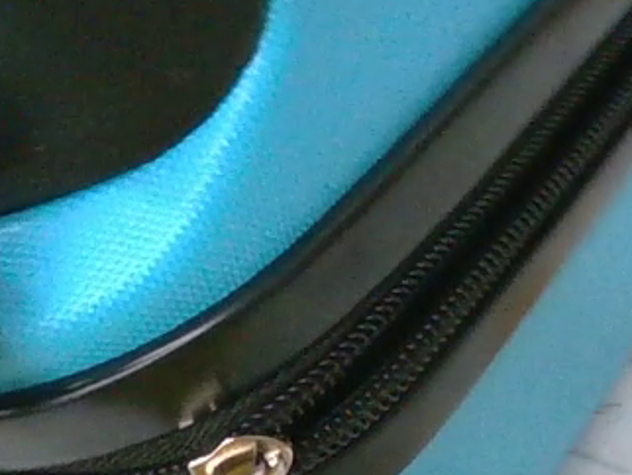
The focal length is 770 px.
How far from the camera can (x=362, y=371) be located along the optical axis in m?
0.095

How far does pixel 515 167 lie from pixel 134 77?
5.6cm

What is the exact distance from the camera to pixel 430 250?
0.326 ft

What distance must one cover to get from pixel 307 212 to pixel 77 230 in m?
0.025

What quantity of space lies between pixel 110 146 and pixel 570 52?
0.065m

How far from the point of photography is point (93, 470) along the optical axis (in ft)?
0.301

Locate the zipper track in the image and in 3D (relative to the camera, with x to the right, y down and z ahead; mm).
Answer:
[468,293], at (20, 7, 101)

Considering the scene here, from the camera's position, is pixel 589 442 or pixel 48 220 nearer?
pixel 48 220

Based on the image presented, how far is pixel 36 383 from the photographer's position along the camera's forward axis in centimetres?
8.2

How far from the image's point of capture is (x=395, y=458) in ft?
0.331

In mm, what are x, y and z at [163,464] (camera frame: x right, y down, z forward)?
(-19, 28, 90)

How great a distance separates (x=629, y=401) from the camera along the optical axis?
0.695ft

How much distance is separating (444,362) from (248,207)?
37 mm

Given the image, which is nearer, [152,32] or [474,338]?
[152,32]

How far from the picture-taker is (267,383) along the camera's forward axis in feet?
0.292

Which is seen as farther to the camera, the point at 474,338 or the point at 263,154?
the point at 474,338

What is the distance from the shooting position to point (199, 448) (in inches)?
3.50

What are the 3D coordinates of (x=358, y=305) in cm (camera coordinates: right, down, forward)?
(0.5, 0.8, 9.4)
